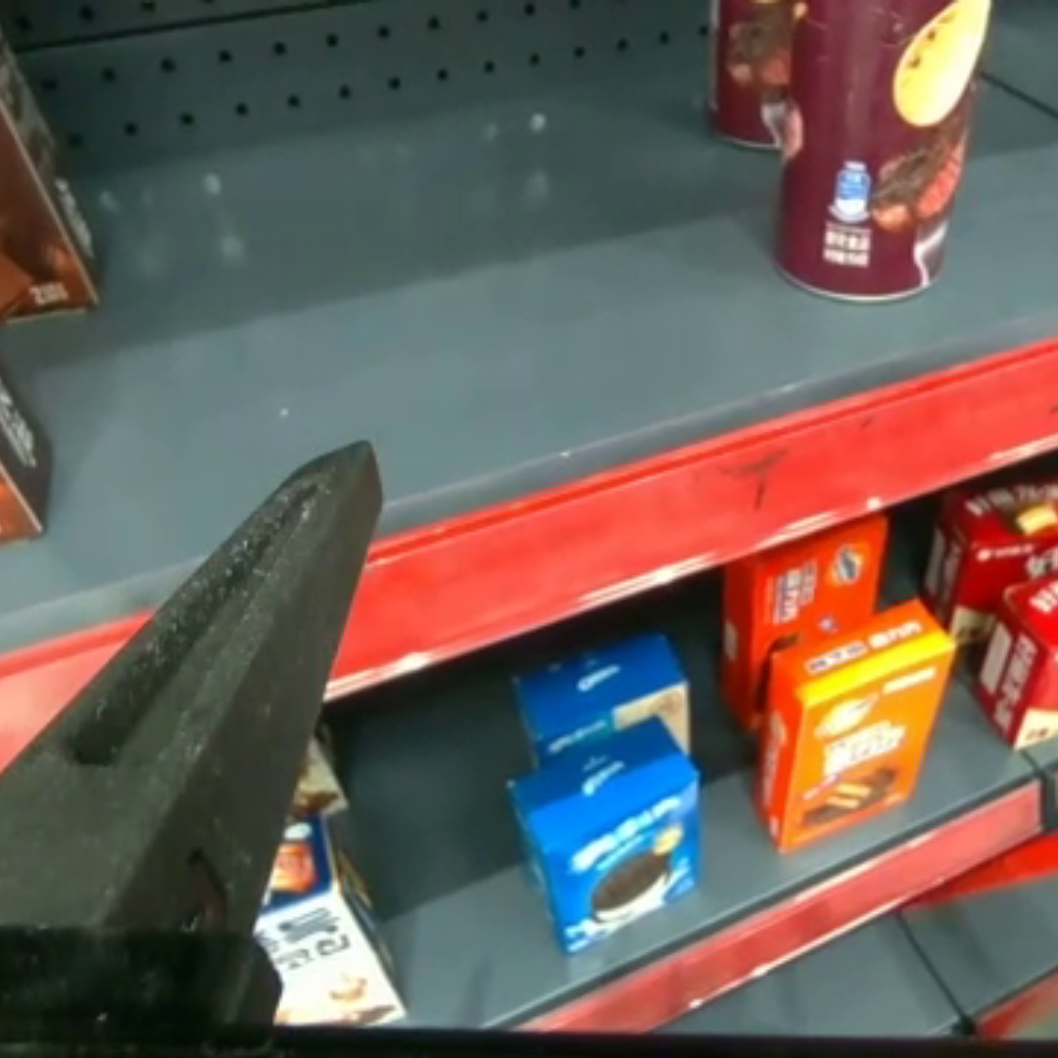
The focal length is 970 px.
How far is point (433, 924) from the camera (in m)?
0.61
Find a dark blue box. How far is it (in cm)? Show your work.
Position in the image: (609, 797)
Opposite edges: (534, 865), (693, 805)
Span in the image = √((693 − 534)² + (865 − 805)²) = 170 px
Real span ≈ 9.6 cm
Depth = focal length × real span ÷ span in the image = 970 × 9.6 ÷ 170 = 54.8 cm
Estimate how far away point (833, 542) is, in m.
0.62
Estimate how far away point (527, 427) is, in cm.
30.8
